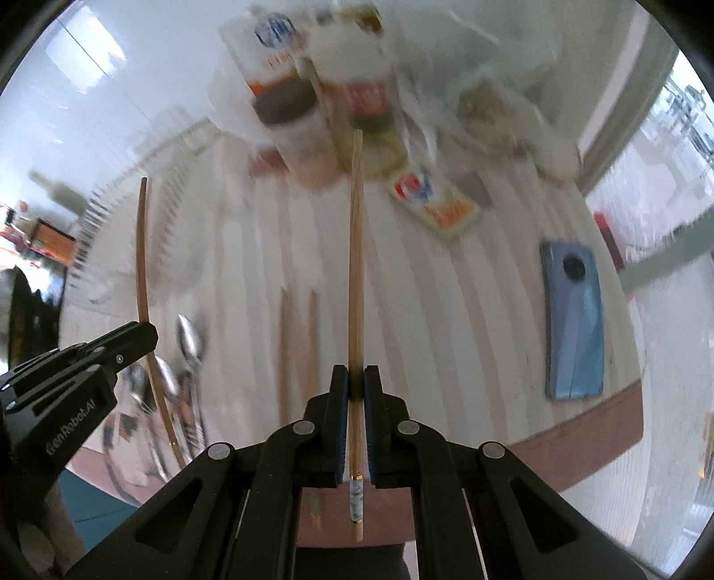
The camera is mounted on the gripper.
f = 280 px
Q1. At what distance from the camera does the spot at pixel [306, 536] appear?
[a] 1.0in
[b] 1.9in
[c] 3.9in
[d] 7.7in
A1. d

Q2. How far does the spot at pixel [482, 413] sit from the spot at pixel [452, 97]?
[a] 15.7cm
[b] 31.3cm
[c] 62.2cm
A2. b

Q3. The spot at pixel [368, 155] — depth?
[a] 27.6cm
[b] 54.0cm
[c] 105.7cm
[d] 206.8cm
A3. a

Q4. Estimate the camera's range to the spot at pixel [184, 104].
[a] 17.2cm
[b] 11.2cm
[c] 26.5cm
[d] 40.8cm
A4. c

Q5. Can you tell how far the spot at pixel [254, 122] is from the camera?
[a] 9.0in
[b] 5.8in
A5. a

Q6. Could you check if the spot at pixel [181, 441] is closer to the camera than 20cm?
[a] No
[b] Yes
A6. a

